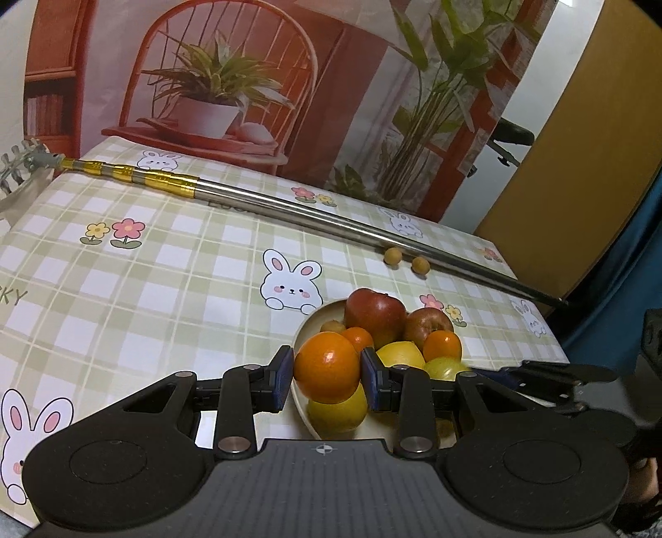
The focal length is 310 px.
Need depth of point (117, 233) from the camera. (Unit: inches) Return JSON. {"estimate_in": 11.3}
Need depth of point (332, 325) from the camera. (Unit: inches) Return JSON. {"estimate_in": 11.0}
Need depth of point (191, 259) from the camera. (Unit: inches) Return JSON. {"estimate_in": 12.0}
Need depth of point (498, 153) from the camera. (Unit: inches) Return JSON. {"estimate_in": 34.9}
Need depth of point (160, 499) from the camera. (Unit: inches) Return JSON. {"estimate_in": 1.6}
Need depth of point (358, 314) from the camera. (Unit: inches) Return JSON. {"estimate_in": 10.7}
